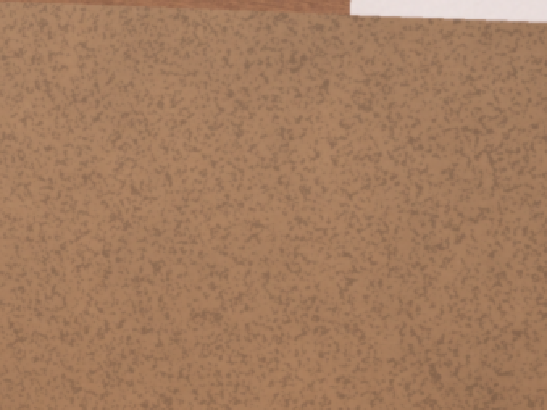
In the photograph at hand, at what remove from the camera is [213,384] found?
38.4 centimetres

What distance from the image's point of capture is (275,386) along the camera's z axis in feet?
1.25

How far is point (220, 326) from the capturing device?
1.253 ft

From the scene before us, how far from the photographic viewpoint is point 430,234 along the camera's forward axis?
0.37 meters

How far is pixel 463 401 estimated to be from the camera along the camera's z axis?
1.223ft

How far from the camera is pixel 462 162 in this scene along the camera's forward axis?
365mm

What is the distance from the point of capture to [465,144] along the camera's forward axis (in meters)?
0.36

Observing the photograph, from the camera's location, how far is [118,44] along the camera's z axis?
37.7 cm

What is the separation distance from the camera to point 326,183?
0.37 m
